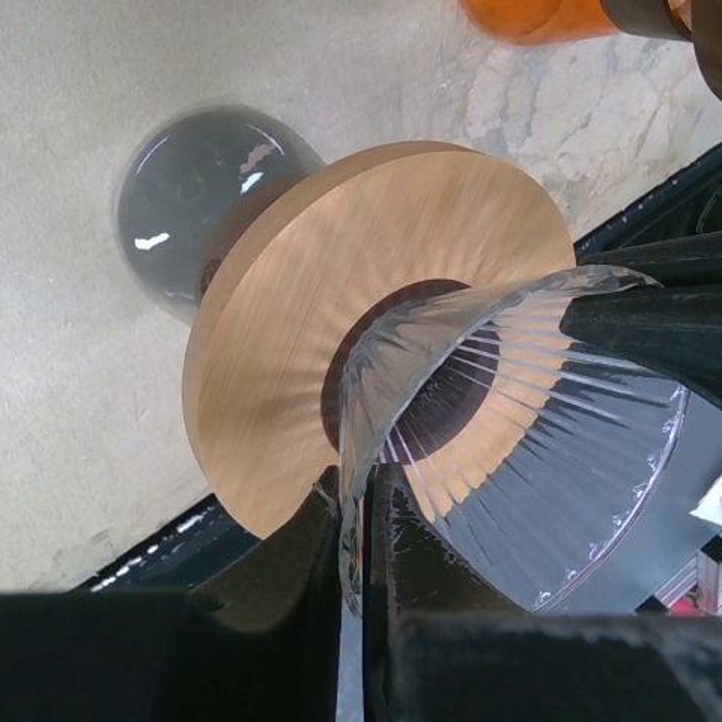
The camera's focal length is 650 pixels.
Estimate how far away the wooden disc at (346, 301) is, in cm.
15.2
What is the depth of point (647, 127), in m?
0.39
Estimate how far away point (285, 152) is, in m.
0.28
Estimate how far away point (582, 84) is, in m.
0.35
